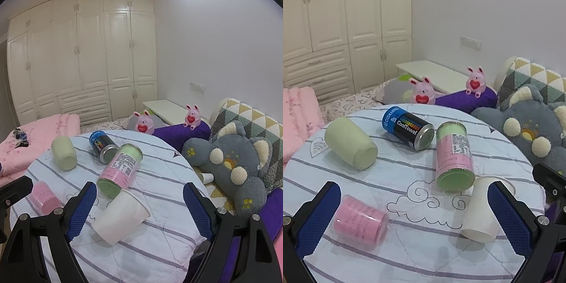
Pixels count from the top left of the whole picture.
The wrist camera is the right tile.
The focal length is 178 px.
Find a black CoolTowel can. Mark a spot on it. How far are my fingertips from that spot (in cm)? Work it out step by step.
Where the fingertips would meet: at (412, 178), depth ≈ 13.1 cm
Black CoolTowel can: at (408, 126), depth ≈ 36.1 cm
Ahead = object depth − fingertip depth = 36.1 − 13.1 = 23.0 cm
Right of the fingertips ≈ -0.8 cm
Down from the fingertips ≈ -4.5 cm
Distance = √(ahead² + right² + down²) = √(23.0² + (-0.8)² + (-4.5)²) = 23.4 cm
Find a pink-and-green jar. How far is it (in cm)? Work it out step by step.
Location: (454, 155)
Edge pixels: (436, 157), (472, 156)
Span in the image = √((472 − 436)² + (157 − 156)²) = 36 px
Physical span ≈ 6.2 cm
Depth = focal length × physical span / span in the image = 178 × 6.2 / 36 = 30.7 cm
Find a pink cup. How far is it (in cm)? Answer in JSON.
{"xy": [361, 223], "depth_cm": 19.7}
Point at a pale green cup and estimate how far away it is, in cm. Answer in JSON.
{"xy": [351, 144], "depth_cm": 31.2}
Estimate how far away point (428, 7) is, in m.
1.489
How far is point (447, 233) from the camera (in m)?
0.230
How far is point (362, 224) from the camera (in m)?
0.196
